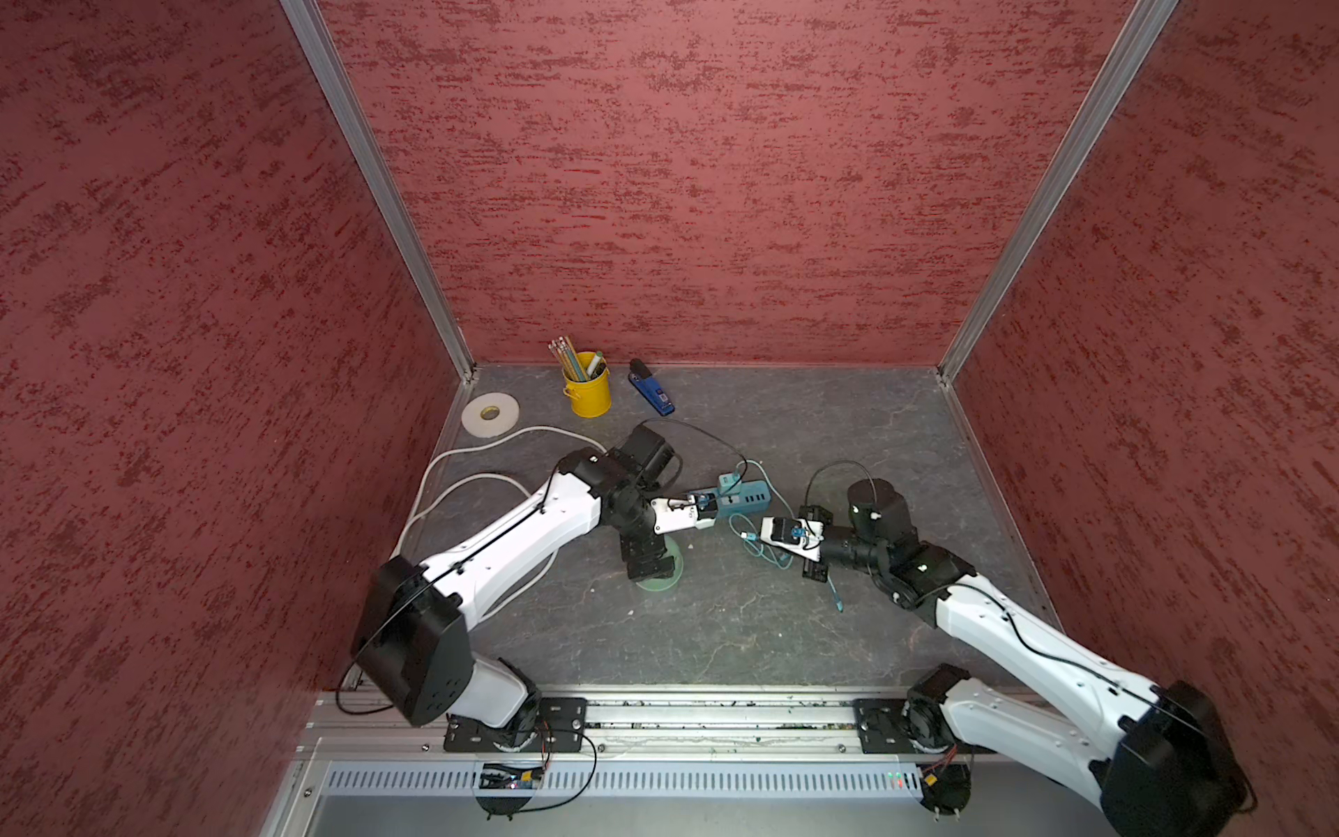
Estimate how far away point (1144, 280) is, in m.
0.745
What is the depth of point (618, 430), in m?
1.109
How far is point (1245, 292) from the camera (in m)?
0.611
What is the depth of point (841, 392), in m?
1.184
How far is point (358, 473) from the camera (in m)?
0.862
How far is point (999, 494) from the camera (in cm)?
107.5
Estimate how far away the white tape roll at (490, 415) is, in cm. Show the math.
Edge pixels: (461, 415), (519, 415)
True size ≈ 13.1 cm
Apparent size = 519 − 461 = 58 px
Focal length ≈ 510 px
Depth = focal length × true size / apparent size = 510 × 13.1 / 58 = 115.2 cm
